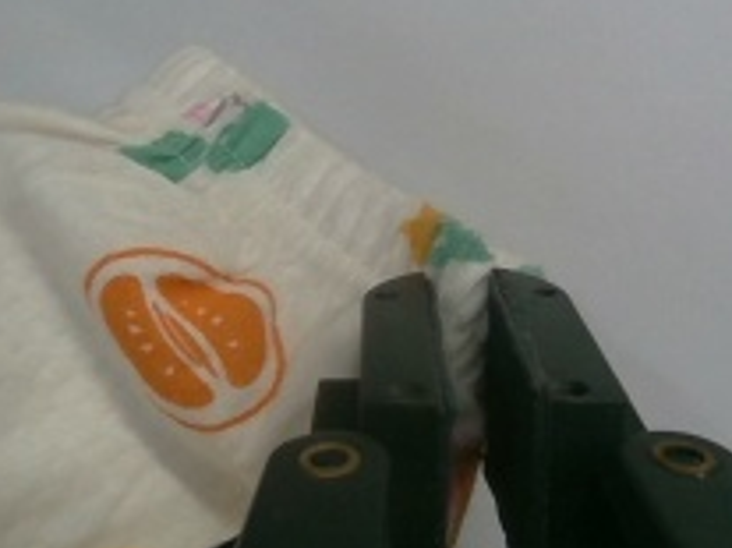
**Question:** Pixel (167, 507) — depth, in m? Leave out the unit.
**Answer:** 0.094

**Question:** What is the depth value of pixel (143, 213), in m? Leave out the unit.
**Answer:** 0.113

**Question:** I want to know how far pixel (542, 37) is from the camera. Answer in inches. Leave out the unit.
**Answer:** 7.5

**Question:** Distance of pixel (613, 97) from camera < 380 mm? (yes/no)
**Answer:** Yes

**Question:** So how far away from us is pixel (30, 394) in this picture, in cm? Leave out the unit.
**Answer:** 9.7

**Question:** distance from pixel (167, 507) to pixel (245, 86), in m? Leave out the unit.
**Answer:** 0.103

